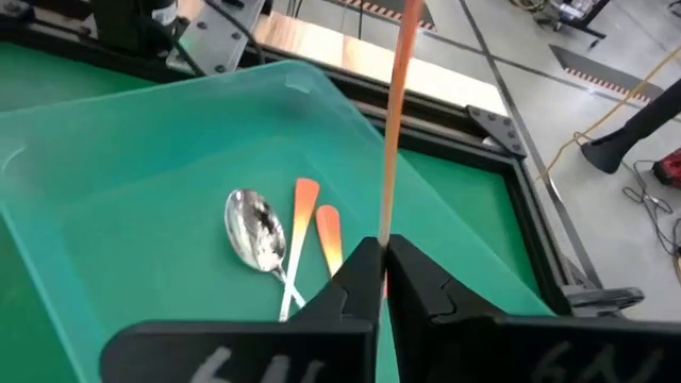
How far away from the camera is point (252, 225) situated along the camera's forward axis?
212 mm

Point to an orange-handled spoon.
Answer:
(395, 127)

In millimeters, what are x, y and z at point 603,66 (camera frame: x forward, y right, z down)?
(3238, 2465, -1208)

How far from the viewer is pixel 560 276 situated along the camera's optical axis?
273mm

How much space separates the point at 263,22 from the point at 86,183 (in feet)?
0.863

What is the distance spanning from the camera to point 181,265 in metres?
0.200

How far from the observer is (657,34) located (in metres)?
4.201

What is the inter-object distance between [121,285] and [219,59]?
19.7 centimetres

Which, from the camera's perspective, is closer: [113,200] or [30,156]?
[30,156]

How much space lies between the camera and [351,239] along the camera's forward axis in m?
0.248

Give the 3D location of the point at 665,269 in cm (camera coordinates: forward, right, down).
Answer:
(175.4, 165.1, 39.2)

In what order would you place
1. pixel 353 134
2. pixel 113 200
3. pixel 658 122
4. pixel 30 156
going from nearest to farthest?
pixel 30 156, pixel 113 200, pixel 353 134, pixel 658 122

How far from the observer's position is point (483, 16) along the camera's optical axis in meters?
3.024

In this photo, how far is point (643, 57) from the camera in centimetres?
360.5

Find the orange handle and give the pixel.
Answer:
[385, 236]

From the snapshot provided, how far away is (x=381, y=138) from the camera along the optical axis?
23.7 centimetres

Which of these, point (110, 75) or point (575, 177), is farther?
point (575, 177)

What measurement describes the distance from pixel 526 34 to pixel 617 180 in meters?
1.667

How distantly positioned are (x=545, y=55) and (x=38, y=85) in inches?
138.83
